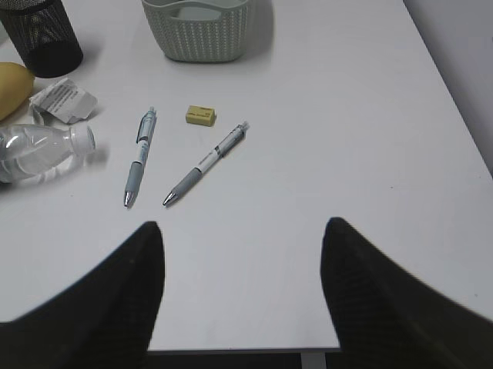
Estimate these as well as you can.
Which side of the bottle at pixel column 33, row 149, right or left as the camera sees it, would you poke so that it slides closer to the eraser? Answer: left
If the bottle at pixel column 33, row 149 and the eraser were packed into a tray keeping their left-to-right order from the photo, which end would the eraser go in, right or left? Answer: right
